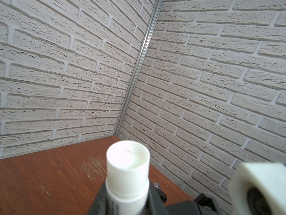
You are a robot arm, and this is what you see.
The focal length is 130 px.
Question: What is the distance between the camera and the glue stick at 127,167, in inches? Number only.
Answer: 2.4

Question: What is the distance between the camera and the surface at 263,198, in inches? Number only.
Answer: 2.8

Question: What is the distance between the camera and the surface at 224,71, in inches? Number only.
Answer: 23.5

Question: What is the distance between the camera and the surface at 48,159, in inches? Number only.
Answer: 17.5

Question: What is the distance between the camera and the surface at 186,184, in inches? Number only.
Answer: 26.4

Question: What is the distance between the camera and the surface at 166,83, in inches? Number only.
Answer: 28.8

